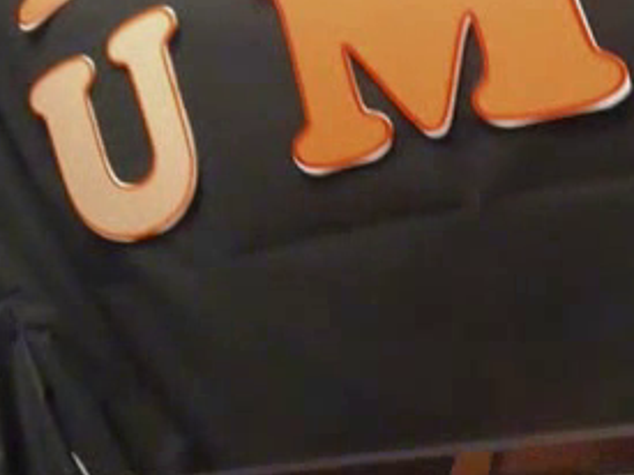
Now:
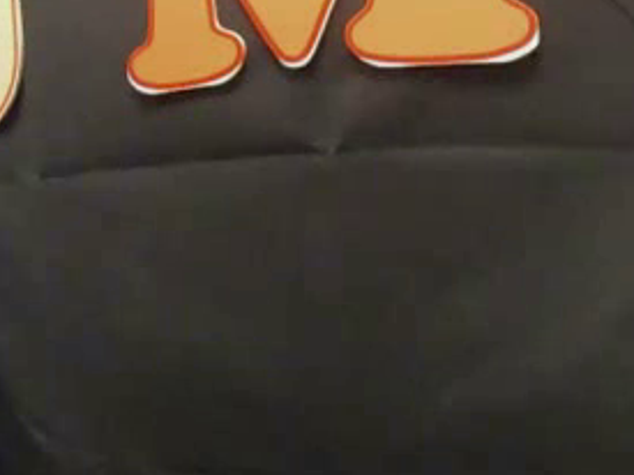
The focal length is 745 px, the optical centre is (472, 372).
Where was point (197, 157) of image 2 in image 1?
[362, 224]
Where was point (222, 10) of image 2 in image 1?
[365, 95]
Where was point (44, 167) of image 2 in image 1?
[229, 248]
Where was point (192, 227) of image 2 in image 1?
[371, 283]
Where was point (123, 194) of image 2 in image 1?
[304, 263]
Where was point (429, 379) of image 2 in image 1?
[599, 389]
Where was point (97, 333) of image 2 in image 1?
[296, 388]
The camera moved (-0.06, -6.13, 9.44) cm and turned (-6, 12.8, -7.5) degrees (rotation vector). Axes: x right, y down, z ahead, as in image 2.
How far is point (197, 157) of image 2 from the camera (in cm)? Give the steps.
Same point in image 1: (362, 224)
Lens distortion: too large to triangulate
Depth by eye ≈ 62.2 cm
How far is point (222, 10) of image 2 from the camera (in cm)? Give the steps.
Same point in image 1: (365, 95)
Lens distortion: too large to triangulate
Depth by eye ≈ 54.9 cm
